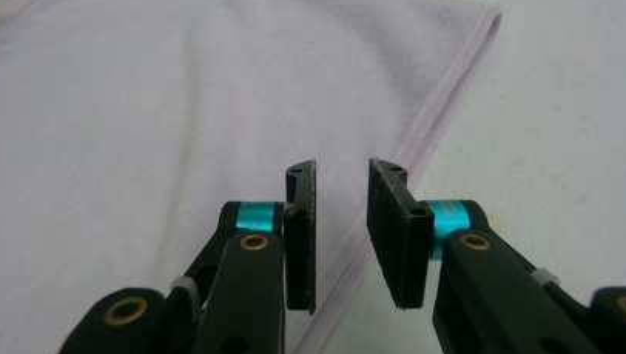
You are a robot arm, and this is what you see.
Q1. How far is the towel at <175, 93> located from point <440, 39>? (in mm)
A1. 166

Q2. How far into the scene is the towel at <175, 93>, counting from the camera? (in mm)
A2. 207

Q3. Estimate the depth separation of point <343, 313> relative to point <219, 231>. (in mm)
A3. 40

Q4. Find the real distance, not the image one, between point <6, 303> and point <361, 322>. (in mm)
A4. 147

